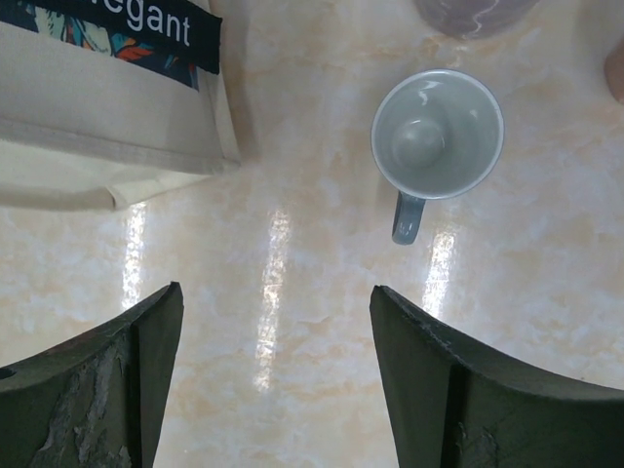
(1) Depth order question: does point x=60, y=294 come after point x=392, y=131 going away from the camera?
Solution: yep
(2) How do point x=203, y=370 and point x=490, y=68 compare, which is closer to the camera?
Solution: point x=490, y=68
(3) From where this photo was taken, how far away is point x=333, y=164? Report lengths in inches.
Solution: 12.8
(4) Is the gap between the camera and point x=223, y=409 smaller than 6 inches?
Solution: nope
